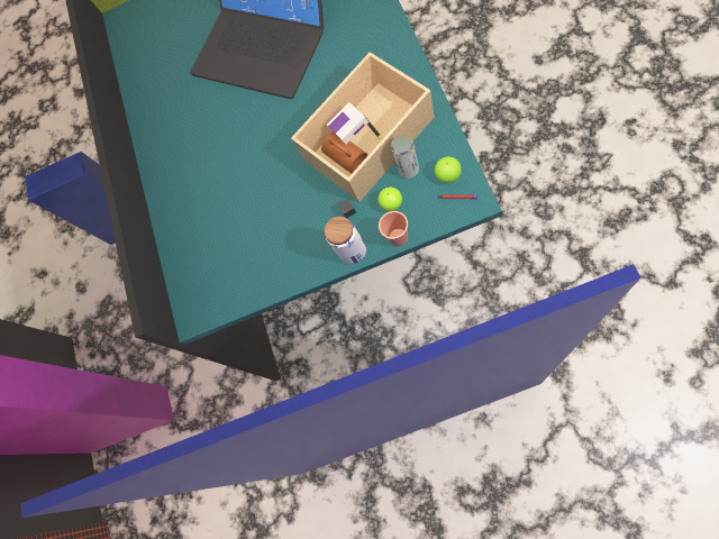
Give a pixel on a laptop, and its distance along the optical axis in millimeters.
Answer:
[262, 45], 1651 millimeters

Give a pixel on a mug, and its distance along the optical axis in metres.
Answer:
(343, 153), 1.429 metres

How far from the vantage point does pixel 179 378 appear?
2241mm

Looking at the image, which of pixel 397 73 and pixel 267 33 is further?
pixel 267 33

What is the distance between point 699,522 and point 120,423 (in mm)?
1903

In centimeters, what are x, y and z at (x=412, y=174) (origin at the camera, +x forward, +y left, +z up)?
(142.4, -13.4, 23.9)

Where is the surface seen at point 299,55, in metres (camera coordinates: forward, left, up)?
(1.614, 0.171, 0.610)

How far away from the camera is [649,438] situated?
1.844 metres

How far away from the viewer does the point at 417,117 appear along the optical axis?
140.7 centimetres

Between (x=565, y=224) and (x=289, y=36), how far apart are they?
1188mm

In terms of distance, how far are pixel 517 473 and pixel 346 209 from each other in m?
1.109

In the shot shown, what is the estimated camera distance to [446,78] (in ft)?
7.847

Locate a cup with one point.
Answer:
(394, 228)

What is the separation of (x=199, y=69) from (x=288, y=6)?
31.8 centimetres

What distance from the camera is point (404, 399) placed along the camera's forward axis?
40.96 inches

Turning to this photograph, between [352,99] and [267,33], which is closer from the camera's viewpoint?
[352,99]

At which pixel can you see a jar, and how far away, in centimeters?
(345, 239), 126.4 centimeters

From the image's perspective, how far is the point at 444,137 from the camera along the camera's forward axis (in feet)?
4.784

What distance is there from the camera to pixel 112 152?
1.506 m

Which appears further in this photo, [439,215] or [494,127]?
[494,127]

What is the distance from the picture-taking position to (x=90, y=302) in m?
2.428
